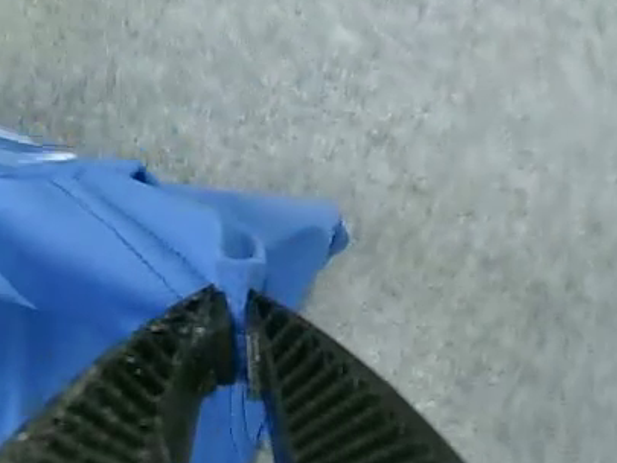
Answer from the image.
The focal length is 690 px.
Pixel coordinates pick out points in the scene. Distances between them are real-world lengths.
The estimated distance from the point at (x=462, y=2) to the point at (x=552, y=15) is 5.5 cm.
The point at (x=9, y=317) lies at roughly 28.6 cm from the camera.
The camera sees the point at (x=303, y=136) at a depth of 35.3 cm.
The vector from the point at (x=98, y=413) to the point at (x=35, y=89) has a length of 26.1 cm.
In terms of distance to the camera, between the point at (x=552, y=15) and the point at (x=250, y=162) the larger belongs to the point at (x=552, y=15).
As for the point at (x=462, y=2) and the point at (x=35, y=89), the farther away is the point at (x=462, y=2).
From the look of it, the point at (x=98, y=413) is 9.7 cm from the camera.
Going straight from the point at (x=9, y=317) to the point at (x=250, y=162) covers 13.4 cm.
